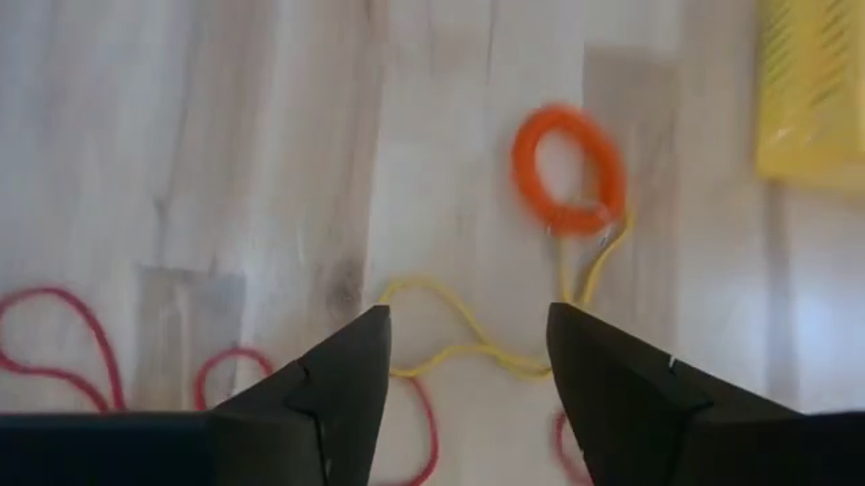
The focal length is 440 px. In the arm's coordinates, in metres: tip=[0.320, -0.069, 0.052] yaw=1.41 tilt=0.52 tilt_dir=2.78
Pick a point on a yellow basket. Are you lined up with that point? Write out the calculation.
Yellow basket: pixel (812, 29)
Spot straight below the gripper: (443, 321)
Offset right in the image ≈ 0.142 m
Offset up in the image ≈ 0.112 m
Image right, in the arm's axes = (cos(yaw), sin(yaw)) = (cos(1.41), sin(1.41)) = (0.160, 0.987)
Image up, in the arm's axes = (-sin(yaw), cos(yaw)) = (-0.987, 0.160)
Move = offset right × image right + offset up × image up = 0.142 × (0.160, 0.987) + 0.112 × (-0.987, 0.160) = (-0.088, 0.158) m
Target = tip + move = (0.320, -0.069) + (-0.088, 0.158) = (0.232, 0.089) m
Distance to move = √((-0.088)² + 0.158²) = 0.181 m
Lined up (within 0.02 m)? 0.181 ≥ 0.02, so no
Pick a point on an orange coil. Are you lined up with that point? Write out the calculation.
Orange coil: pixel (569, 220)
Spot straight below the gripper: (443, 321)
Offset right in the image ≈ 0.050 m
Offset up in the image ≈ 0.040 m
Image right, in the arm's axes = (cos(yaw), sin(yaw)) = (cos(1.41), sin(1.41)) = (0.160, 0.987)
Image up, in the arm's axes = (-sin(yaw), cos(yaw)) = (-0.987, 0.160)
Move = offset right × image right + offset up × image up = 0.050 × (0.160, 0.987) + 0.040 × (-0.987, 0.160) = (-0.031, 0.056) m
Target = tip + move = (0.320, -0.069) + (-0.031, 0.056) = (0.289, -0.013) m
Distance to move = √((-0.031)² + 0.056²) = 0.064 m
Lined up (within 0.02 m)? 0.064 ≥ 0.02, so no
